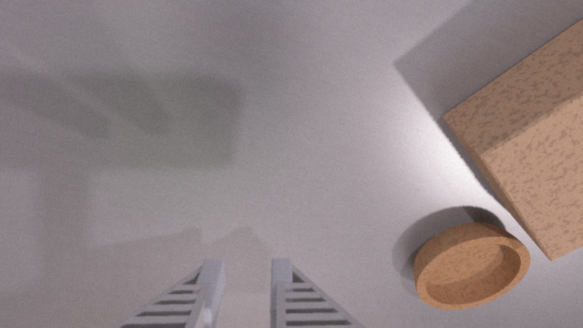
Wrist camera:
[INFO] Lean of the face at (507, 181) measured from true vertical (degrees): 90
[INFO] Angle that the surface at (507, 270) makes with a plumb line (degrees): 12
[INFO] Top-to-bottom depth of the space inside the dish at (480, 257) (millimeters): 10
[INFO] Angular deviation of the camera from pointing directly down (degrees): 35
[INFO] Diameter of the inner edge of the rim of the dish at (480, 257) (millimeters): 47
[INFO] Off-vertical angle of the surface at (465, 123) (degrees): 0
